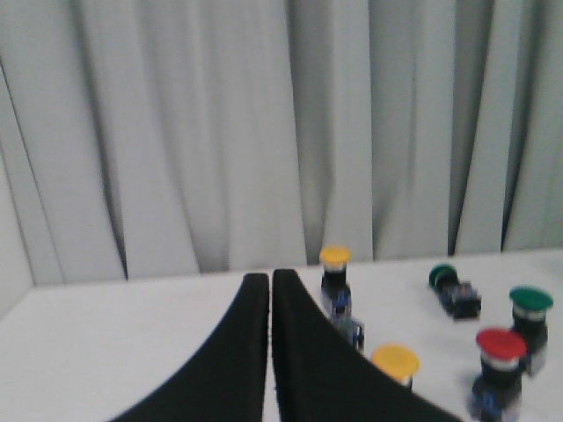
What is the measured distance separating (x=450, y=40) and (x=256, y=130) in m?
0.287

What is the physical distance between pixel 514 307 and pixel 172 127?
0.484m

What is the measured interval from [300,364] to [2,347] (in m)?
0.600

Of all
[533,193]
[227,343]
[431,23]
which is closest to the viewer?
[227,343]

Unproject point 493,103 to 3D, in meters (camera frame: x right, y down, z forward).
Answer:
(0.292, -0.122, 0.600)

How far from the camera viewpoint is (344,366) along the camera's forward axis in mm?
72

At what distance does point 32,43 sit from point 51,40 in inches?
0.94

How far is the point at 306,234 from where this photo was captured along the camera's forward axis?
0.685m

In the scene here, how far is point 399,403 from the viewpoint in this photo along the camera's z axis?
0.062 metres

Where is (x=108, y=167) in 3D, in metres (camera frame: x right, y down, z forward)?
(-0.262, -0.036, 0.654)

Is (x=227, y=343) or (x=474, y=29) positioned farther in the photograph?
(x=474, y=29)

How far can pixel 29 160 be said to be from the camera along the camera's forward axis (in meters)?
0.624

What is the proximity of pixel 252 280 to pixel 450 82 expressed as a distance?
0.571 metres

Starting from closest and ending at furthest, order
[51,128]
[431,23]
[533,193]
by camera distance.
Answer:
[431,23] → [51,128] → [533,193]

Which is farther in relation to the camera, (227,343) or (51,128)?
(51,128)

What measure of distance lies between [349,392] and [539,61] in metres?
0.672

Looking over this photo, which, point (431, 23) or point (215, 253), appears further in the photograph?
point (215, 253)

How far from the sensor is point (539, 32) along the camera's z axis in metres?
0.596

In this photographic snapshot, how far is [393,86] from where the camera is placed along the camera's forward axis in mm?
609

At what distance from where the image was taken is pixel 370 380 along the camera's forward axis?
68mm

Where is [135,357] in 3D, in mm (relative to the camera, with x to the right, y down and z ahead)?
(-166, 188, 494)

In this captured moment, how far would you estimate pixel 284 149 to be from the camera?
620mm

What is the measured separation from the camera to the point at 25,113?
0.600 meters
